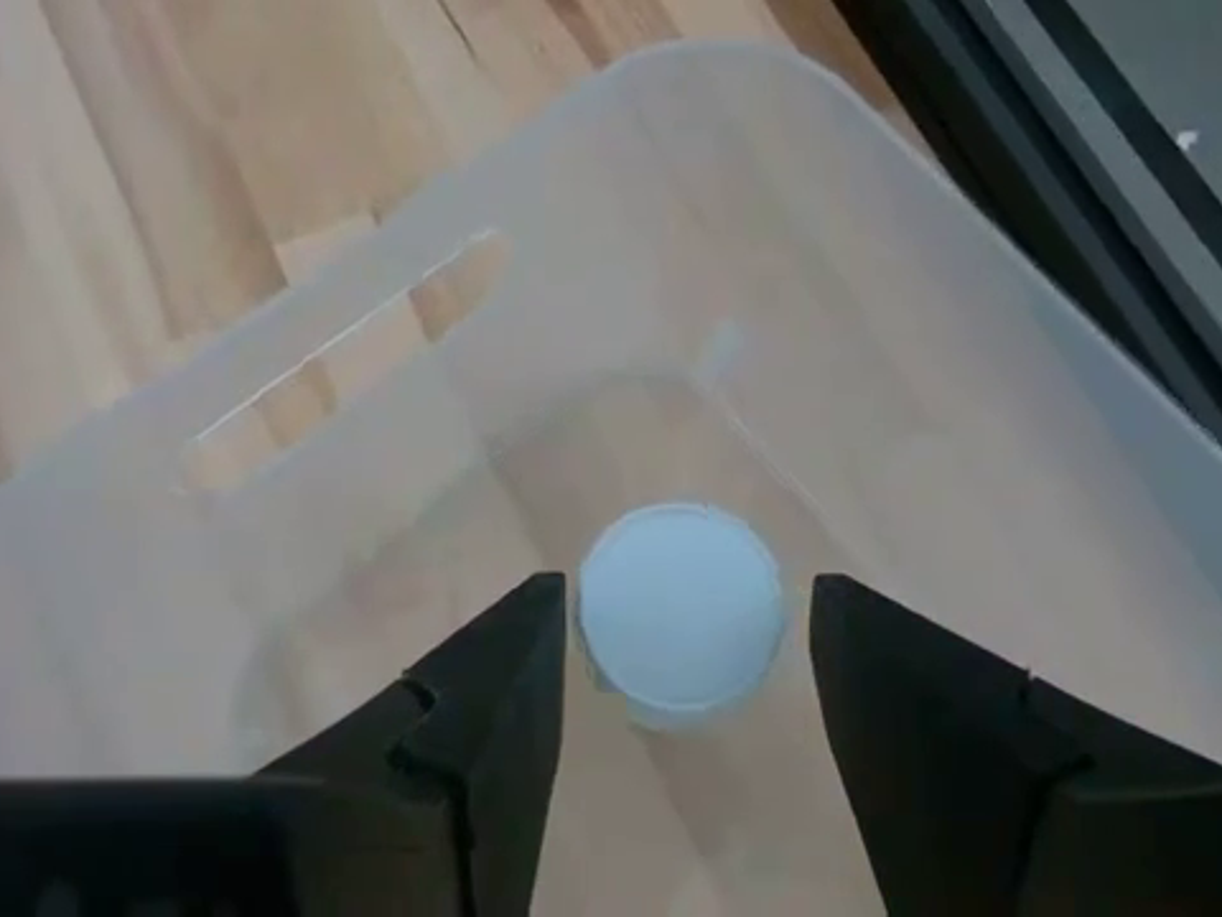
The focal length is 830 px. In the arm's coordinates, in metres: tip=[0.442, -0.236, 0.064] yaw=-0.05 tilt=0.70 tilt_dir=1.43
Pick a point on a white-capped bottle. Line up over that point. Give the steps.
White-capped bottle: at (681, 604)
Where the gripper would land: (704, 604)
Gap right in the image: about -0.004 m
Gap up in the image: about 0.000 m
Image right, in the arm's axes = (cos(yaw), sin(yaw)) = (cos(-0.05), sin(-0.05)) = (0.999, -0.050)
Image up, in the arm's axes = (-sin(yaw), cos(yaw)) = (0.050, 0.999)
Move = gap right * image right + gap up * image up = -0.004 * (0.999, -0.050) + 0.000 * (0.050, 0.999) = (-0.004, 0.000) m
Target = tip + move = (0.442, -0.236) + (-0.004, 0.000) = (0.438, -0.236) m
Distance to move = sqrt((-0.004)^2 + 0.000^2) = 0.004 m
Already lined up (within 0.02 m)? 0.004 < 0.02, so yes
